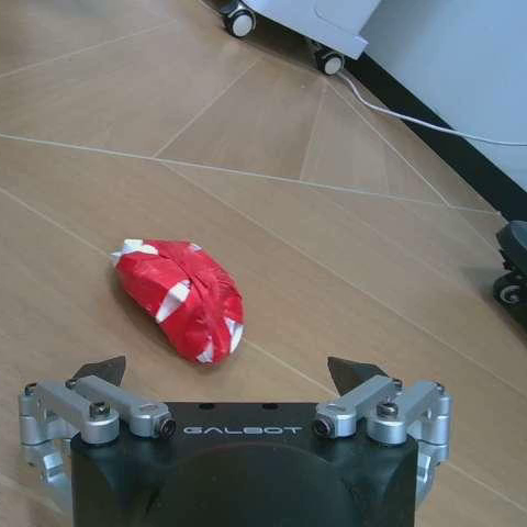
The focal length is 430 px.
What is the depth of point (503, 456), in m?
0.334
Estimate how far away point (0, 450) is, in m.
0.173
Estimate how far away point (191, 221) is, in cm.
34.7
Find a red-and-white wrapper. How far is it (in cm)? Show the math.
Pixel: (174, 279)
Opposite edges: (141, 239), (234, 349)
Size in the image = sqrt((234 - 141)^2 + (349 - 239)^2) = 144 px
True size: about 8.6 cm
Depth = focal length * true size / size in the image = 430 * 8.6 / 144 = 25.7 cm
